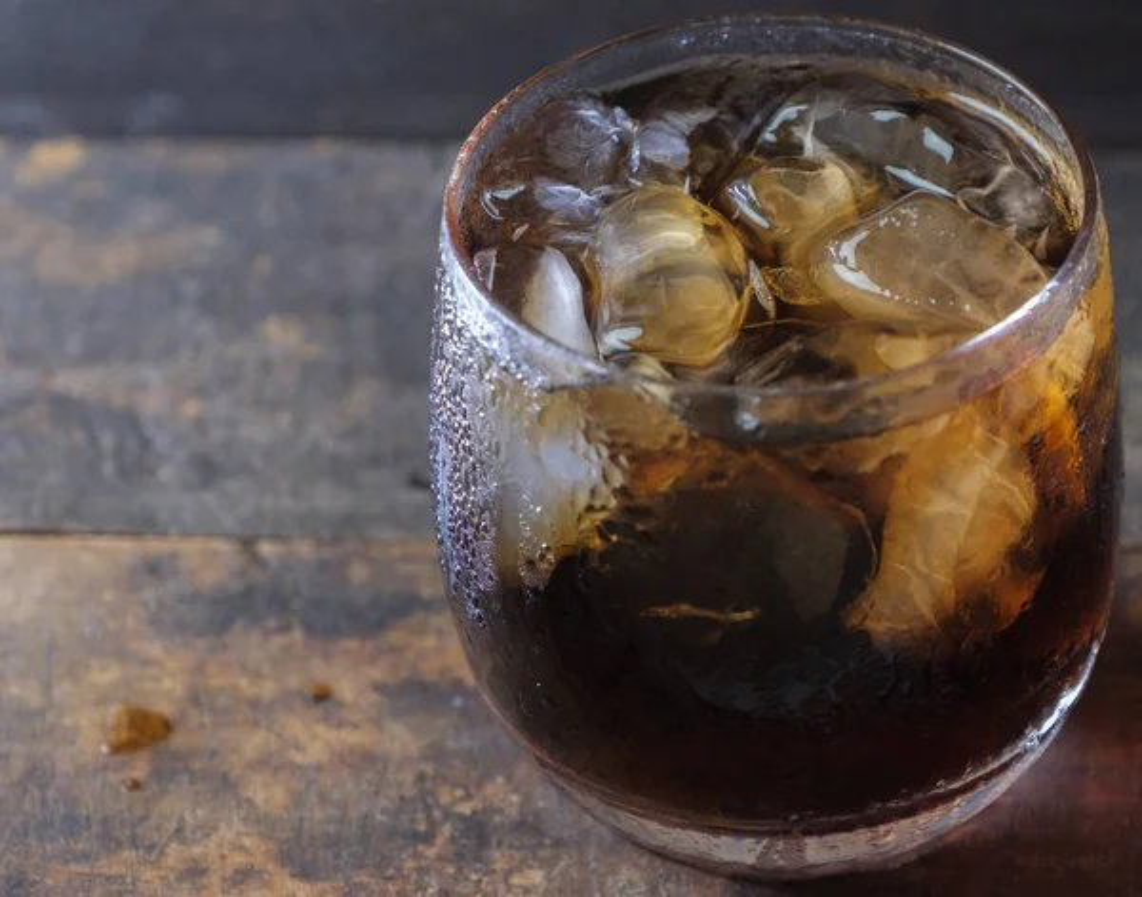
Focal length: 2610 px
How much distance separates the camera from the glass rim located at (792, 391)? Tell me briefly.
The range from the camera to the glass rim located at (792, 391) is 29.9 centimeters.
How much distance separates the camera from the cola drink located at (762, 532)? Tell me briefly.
The range from the camera to the cola drink located at (762, 532) is 31.0 centimeters.
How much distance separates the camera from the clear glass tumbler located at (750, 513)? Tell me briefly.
The range from the camera to the clear glass tumbler located at (750, 513) is 30.9 centimeters.
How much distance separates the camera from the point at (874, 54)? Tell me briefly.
The range from the camera to the point at (874, 54) is 35.9 centimeters.
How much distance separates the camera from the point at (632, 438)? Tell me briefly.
The range from the camera to the point at (632, 438) is 30.9 centimeters.
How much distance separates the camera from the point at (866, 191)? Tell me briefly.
The range from the camera to the point at (866, 191) is 35.1 centimeters.
